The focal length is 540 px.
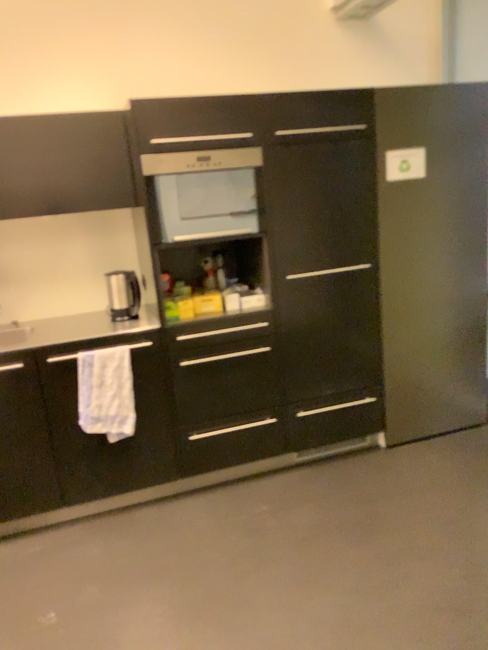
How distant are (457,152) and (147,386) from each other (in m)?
1.93

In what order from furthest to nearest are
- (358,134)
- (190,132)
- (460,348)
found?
(460,348)
(358,134)
(190,132)

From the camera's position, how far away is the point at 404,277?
2.76 meters

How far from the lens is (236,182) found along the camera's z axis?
2.43 metres

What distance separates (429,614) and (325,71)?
8.88ft

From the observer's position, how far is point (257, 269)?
2.79m

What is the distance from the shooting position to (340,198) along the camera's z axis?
2.58m

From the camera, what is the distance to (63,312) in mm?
2891

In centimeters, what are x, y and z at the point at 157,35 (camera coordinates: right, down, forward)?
(-44, -145, 275)

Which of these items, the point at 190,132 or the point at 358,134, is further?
the point at 358,134

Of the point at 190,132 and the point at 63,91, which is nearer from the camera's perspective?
the point at 190,132

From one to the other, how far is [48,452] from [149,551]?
0.64m

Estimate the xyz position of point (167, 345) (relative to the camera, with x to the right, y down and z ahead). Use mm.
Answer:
(-347, 127, 2475)

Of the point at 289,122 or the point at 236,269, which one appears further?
the point at 236,269

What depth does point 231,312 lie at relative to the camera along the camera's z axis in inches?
101

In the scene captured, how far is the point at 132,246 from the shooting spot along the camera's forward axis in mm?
2955

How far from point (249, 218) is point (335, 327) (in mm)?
707

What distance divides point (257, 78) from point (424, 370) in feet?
6.04

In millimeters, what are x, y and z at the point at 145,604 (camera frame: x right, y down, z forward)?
(-362, 1059, 1981)

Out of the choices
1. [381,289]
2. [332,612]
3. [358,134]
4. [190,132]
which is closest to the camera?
[332,612]

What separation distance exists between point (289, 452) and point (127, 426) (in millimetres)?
872

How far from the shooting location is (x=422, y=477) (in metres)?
2.63

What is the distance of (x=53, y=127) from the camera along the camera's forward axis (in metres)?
2.39
